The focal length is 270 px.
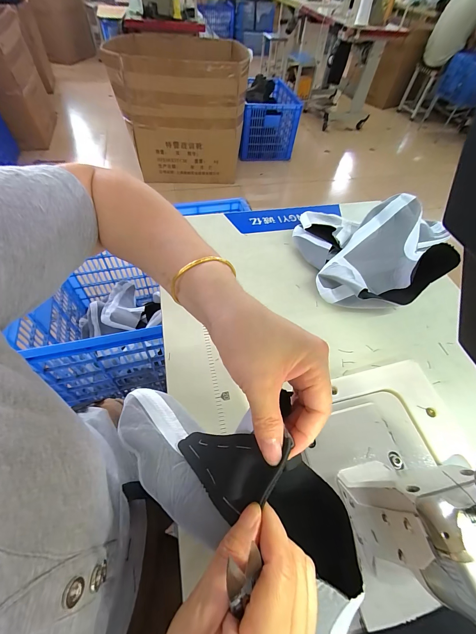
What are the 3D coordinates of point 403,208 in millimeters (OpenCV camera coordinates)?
(307, -201, 496)

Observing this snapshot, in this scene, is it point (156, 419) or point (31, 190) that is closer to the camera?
point (31, 190)

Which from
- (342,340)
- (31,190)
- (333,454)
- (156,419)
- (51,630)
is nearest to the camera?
(51,630)

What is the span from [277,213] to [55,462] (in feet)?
1.917

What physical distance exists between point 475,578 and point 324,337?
0.308 m

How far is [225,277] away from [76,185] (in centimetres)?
17.4

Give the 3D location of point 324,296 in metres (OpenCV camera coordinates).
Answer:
(0.144, -0.034, 0.447)

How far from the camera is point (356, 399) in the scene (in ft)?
1.143

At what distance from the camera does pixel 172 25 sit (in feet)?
6.428

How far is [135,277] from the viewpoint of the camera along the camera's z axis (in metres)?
1.022

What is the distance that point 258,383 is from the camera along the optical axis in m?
0.173

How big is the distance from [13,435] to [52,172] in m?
0.218

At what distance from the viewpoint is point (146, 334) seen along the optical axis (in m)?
0.584

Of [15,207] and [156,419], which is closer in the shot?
[15,207]

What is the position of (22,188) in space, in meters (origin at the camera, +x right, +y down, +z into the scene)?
(-0.169, -0.101, 0.211)

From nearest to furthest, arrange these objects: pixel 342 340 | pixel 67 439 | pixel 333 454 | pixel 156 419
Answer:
pixel 67 439
pixel 156 419
pixel 333 454
pixel 342 340

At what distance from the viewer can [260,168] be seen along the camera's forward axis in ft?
7.529

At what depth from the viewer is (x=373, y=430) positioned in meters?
0.317

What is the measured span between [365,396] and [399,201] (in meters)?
0.372

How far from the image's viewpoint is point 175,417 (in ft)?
0.897

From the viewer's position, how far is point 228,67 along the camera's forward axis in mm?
1665

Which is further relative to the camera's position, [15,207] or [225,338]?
[15,207]

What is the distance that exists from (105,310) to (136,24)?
2.270 metres
